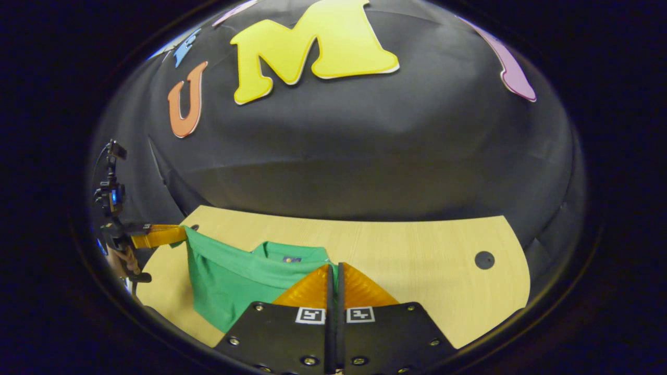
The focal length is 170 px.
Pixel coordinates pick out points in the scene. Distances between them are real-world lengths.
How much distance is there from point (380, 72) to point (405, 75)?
42mm

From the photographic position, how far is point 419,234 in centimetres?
33.4

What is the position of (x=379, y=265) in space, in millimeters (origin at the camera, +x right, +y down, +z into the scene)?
(86, 161, 284)

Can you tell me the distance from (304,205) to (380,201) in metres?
0.191

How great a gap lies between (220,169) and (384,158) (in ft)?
1.478

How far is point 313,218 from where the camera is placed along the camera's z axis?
0.449 meters

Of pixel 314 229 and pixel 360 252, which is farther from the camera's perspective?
pixel 314 229

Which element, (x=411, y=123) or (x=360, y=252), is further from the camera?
(x=360, y=252)

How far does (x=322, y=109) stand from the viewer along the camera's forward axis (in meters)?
0.261

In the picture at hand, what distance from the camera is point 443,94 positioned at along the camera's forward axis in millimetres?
181

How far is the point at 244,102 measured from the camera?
28.1 centimetres

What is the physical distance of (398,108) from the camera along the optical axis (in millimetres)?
226

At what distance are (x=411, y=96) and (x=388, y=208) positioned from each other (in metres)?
0.271

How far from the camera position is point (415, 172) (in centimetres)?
29.0

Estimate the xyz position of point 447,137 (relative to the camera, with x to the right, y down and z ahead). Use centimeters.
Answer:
(19.8, -10.8, 22.8)

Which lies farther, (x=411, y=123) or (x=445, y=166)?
(x=445, y=166)

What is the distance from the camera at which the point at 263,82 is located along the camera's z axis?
0.811ft

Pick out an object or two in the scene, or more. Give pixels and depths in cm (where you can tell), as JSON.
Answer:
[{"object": "green shirt", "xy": [229, 276]}, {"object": "pale wooden table", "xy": [417, 260], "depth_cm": 27.2}]
